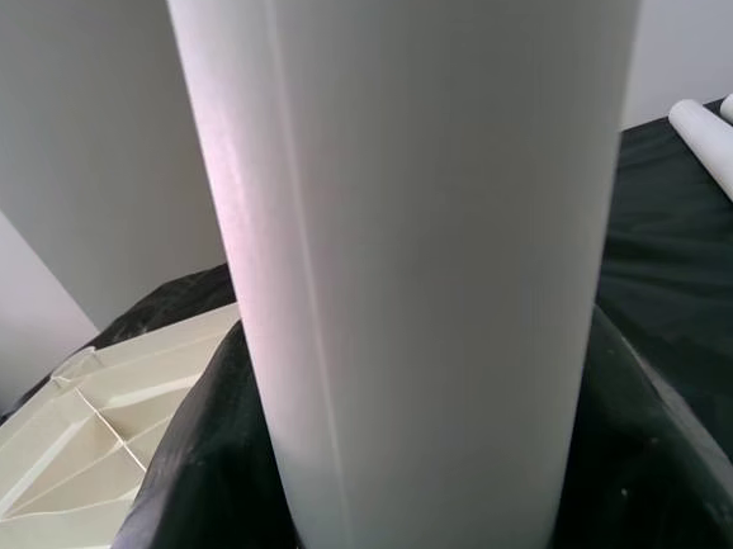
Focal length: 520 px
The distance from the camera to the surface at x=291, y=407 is 2.2 inches.
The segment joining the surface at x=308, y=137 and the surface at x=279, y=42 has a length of 0.3 inches.
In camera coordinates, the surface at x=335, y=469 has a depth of 2.2 inches.
